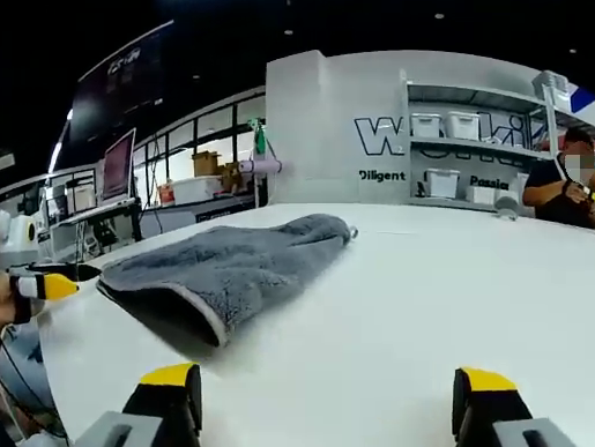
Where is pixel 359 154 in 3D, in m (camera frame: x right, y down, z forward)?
(0.769, -0.900, 2.938)

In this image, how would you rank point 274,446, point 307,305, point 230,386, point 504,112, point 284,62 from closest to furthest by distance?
point 274,446 < point 230,386 < point 307,305 < point 504,112 < point 284,62

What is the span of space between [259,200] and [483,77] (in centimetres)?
340.8

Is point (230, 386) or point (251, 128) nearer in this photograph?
point (230, 386)

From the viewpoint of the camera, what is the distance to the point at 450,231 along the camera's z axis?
468 millimetres

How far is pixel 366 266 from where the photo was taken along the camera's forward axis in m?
0.302

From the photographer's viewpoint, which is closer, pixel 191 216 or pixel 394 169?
pixel 191 216

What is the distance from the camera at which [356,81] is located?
109.28 inches

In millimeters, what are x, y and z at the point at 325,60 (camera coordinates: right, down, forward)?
(298, -2316, 2844)

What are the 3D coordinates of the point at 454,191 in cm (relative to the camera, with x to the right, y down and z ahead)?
(161.6, -39.0, 214.0)

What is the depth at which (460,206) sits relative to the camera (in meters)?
1.959

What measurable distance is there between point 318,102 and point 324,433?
327.1 centimetres

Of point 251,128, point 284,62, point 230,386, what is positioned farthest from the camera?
point 251,128

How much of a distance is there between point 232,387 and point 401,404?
0.097 metres

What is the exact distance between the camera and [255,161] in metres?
2.593

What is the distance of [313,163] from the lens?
3021mm

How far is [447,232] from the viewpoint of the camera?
0.461 meters

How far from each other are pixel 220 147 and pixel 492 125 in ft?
14.380

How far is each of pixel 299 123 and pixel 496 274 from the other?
3104 mm

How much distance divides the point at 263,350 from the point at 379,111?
3.200 meters

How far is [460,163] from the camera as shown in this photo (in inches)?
97.10

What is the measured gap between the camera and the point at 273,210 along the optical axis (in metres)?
0.987

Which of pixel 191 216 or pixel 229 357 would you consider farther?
pixel 191 216
